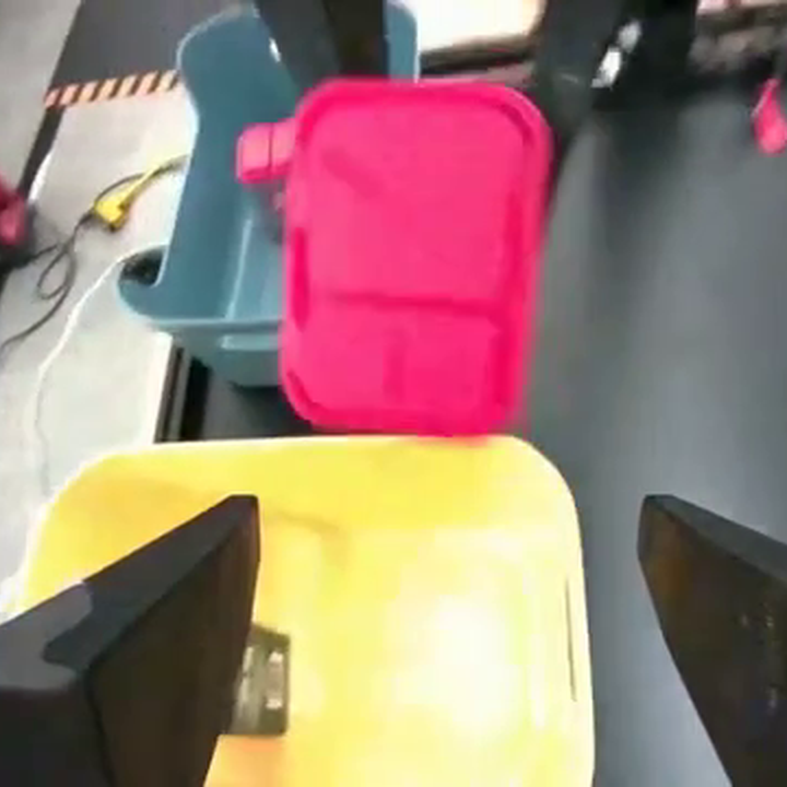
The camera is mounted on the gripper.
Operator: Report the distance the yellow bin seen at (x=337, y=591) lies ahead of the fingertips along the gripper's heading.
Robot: Around 27.6 centimetres to go.
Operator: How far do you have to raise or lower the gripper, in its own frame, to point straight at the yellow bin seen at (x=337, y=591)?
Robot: It's 20.6 centimetres down.
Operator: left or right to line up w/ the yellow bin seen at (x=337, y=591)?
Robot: Left for the yellow bin seen at (x=337, y=591).
